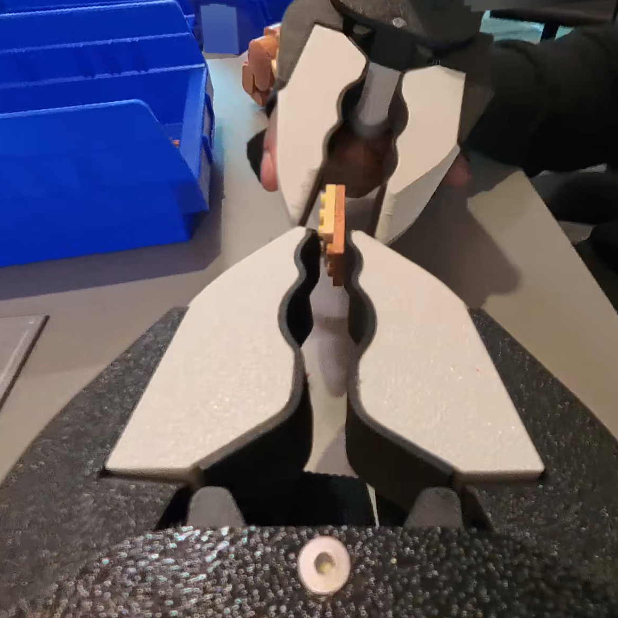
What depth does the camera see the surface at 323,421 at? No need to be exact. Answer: 0.20m.
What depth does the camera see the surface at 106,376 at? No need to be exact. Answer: 0.08m.
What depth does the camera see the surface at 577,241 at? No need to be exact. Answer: 0.43m.
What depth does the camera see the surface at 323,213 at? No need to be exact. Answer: 0.14m.
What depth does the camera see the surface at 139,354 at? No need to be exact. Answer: 0.08m.
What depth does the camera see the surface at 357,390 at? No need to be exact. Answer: 0.08m.
